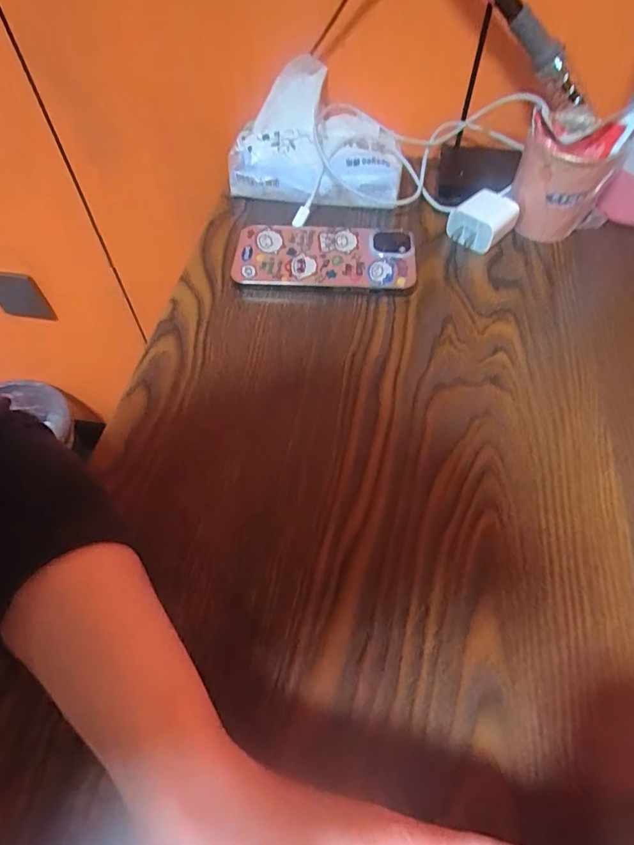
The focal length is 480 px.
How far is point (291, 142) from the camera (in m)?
0.39
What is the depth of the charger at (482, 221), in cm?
39.5
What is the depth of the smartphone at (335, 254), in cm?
38.5
